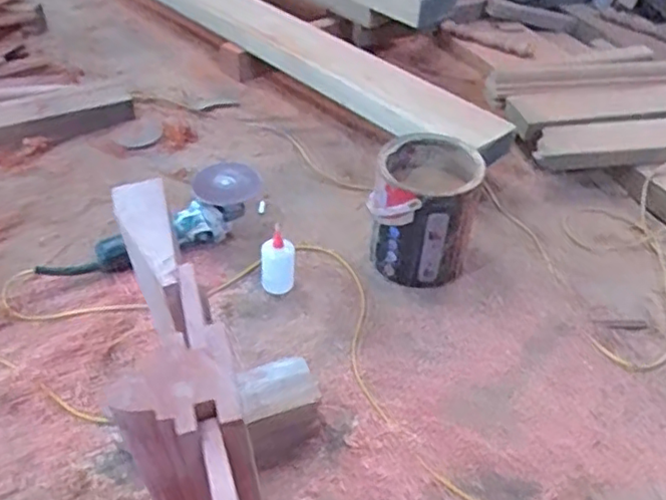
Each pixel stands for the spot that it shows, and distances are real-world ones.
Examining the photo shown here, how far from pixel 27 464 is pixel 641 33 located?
6.303ft

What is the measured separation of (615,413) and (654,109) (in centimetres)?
79.1

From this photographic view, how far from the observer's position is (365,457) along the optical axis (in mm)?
872

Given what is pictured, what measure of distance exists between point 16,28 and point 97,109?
0.344 m

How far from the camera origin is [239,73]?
1720mm

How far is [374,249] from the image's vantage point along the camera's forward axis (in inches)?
45.06

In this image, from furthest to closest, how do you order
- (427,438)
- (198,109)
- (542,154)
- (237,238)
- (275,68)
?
1. (275,68)
2. (198,109)
3. (542,154)
4. (237,238)
5. (427,438)

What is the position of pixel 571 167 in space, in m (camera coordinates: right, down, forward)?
(0.501, -0.174, 1.379)

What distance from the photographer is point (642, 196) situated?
131.2 cm

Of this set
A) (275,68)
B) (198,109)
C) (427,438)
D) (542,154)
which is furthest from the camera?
(275,68)

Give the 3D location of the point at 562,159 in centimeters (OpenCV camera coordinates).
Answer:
(48.0, -19.0, 137.2)

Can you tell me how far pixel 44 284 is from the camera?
1.078 metres

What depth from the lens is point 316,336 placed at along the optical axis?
1048mm

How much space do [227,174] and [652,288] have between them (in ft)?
2.565

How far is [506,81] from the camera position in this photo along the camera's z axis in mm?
1490

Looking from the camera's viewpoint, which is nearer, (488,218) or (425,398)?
(425,398)

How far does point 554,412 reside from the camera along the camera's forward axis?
94.4 centimetres

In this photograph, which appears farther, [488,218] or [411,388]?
[488,218]

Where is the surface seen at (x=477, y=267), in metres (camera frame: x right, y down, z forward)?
(0.258, 0.031, 1.169)

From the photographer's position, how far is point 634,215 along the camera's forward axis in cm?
129.0

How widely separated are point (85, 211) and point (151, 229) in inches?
31.30

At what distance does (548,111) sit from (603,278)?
0.458 metres

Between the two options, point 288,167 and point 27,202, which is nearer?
point 27,202
